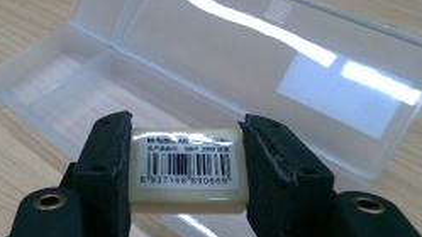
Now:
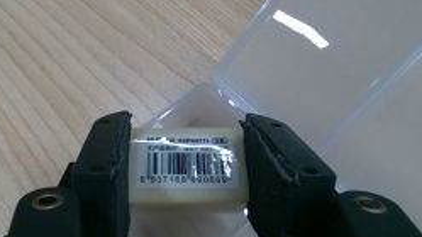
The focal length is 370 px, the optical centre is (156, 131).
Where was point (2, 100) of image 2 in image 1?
out of view
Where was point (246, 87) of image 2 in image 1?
[84, 22]
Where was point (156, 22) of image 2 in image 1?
[48, 15]
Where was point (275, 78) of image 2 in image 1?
[95, 14]
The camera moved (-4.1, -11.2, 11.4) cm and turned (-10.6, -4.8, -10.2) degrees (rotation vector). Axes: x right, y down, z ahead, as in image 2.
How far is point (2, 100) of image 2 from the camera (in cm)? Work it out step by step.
Same point in image 1: out of view, so can't triangulate
Depth by eye ≈ 14.5 cm
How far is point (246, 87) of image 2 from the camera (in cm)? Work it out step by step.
Same point in image 1: (84, 22)
Lens distortion: small
Without the rotation = (84, 22) rotated by (10.6, 4.8, 10.2) degrees = (139, -65)
Shift in y = -65 - 87 = -152 px
Pixels from centre = -65 - 131 = -196 px
Depth = (focal length · move down - pixels from centre · move ahead) / shift = (370 · (-11.2) - (-196) · 11.4) / (-152) = (-4144 - (-2234.4)) / (-152) = -1909.6 / (-152) = 12.6 cm
